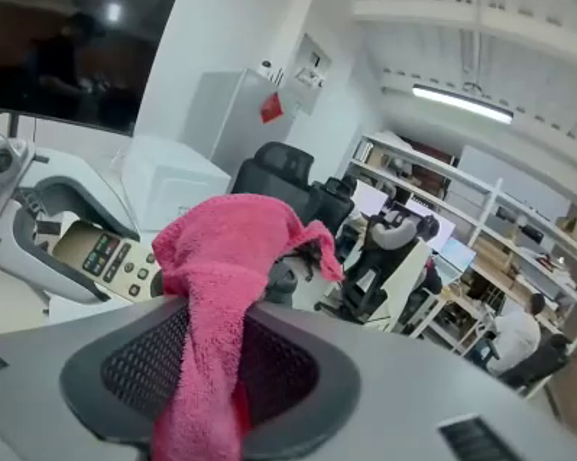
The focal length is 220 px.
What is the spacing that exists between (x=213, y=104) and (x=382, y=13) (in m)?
1.862

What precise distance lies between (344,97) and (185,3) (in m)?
2.027

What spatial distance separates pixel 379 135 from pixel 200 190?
10.904 ft

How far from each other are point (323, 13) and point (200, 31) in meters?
1.120

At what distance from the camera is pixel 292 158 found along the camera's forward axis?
1127 mm

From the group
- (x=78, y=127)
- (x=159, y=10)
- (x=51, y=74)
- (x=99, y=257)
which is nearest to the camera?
(x=99, y=257)

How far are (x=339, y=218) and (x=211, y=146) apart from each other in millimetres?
1503

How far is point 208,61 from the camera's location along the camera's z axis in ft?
3.977

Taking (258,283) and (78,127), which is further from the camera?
(78,127)

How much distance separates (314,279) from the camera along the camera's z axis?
254.3 cm

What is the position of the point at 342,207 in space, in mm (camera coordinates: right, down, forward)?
(527, -217, 2209)

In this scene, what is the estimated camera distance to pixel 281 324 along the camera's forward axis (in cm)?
9.0

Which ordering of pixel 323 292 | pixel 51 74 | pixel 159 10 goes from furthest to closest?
pixel 323 292
pixel 159 10
pixel 51 74

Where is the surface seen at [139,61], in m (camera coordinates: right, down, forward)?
(-0.515, -0.630, 0.523)

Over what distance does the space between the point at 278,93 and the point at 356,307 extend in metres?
1.602

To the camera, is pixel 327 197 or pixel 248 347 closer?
pixel 248 347

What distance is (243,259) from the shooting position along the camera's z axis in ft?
0.355

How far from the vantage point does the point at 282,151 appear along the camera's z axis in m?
1.132

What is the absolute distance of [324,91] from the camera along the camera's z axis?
192.9 centimetres

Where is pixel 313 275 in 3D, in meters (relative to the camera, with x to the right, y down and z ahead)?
(0.277, 0.493, 2.518)

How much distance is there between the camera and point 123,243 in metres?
0.141

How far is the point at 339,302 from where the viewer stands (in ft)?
7.157

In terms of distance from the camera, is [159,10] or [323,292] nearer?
[159,10]
